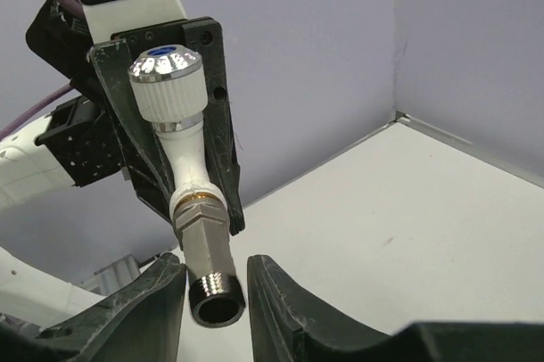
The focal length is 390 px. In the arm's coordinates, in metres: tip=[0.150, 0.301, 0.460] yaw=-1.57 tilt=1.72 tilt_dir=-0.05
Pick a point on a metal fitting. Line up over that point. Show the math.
Metal fitting: at (200, 218)
Where the gripper would land: (215, 259)
Offset right in the picture ≈ -0.006 m
Offset up in the picture ≈ 0.023 m
Picture right, in the arm's axes = (cos(yaw), sin(yaw)) = (cos(-1.57), sin(-1.57)) = (0.001, -1.000)
Picture up, in the arm's axes = (-sin(yaw), cos(yaw)) = (1.000, 0.001)
Move = offset right × picture right + offset up × picture up = -0.006 × (0.001, -1.000) + 0.023 × (1.000, 0.001) = (0.023, 0.006) m
Target = tip + move = (0.150, 0.301) + (0.023, 0.006) = (0.173, 0.307) m
Length of the move = √(0.023² + 0.006²) = 0.024 m
Lined up already (within 0.02 m)? 0.024 ≥ 0.02, so no
